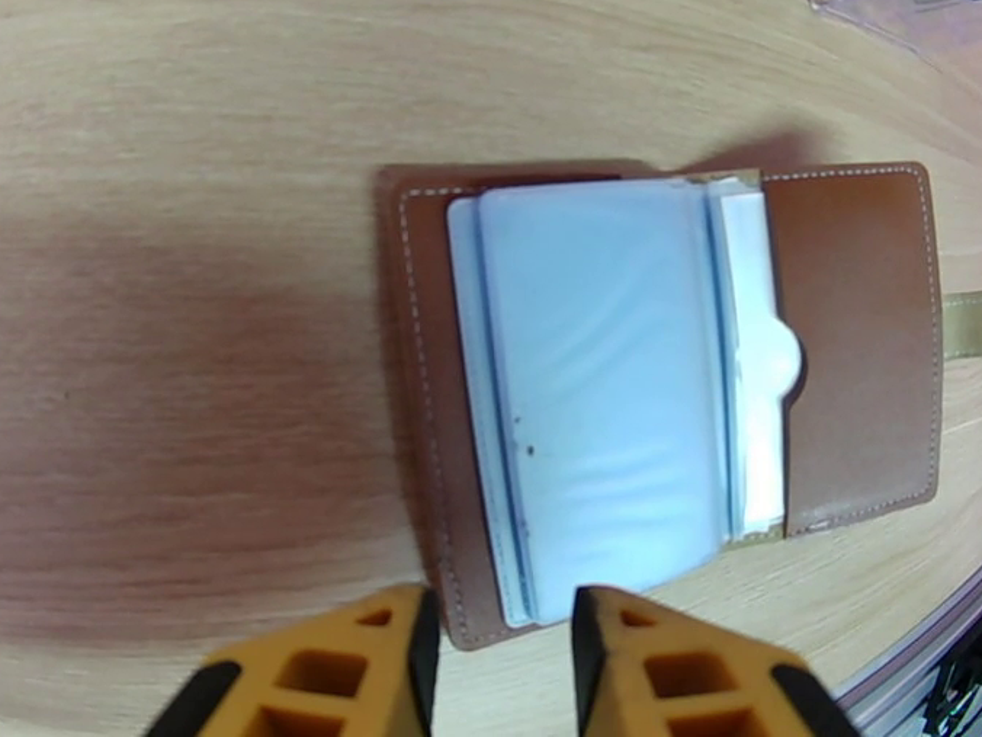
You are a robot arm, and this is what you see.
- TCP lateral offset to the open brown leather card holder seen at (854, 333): right: 4 in
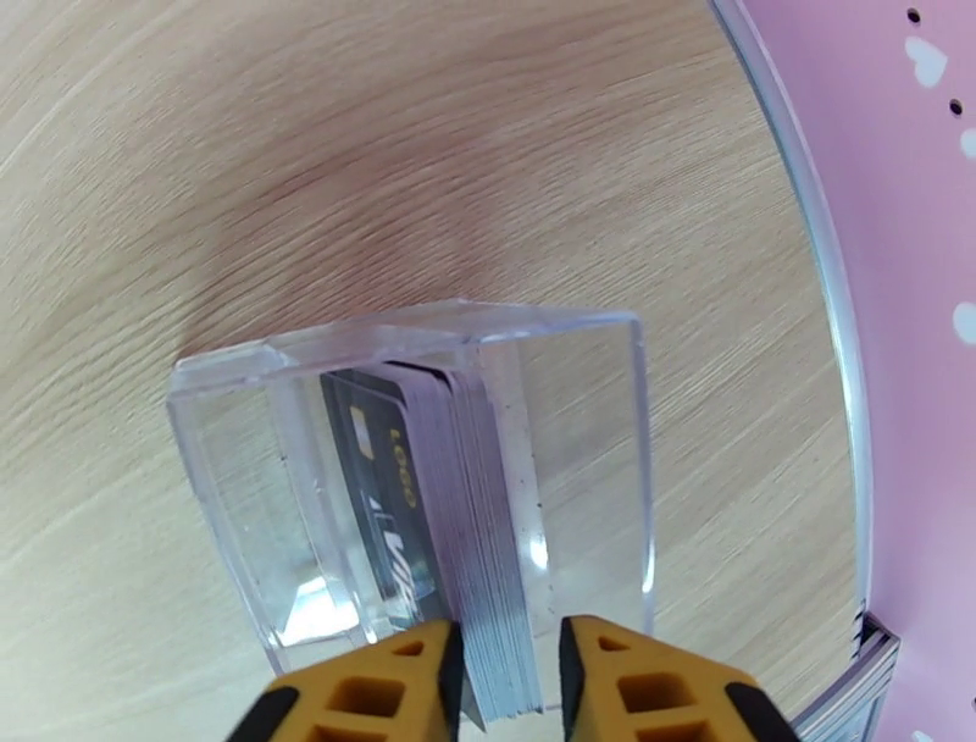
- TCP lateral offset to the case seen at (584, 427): right: 1 in
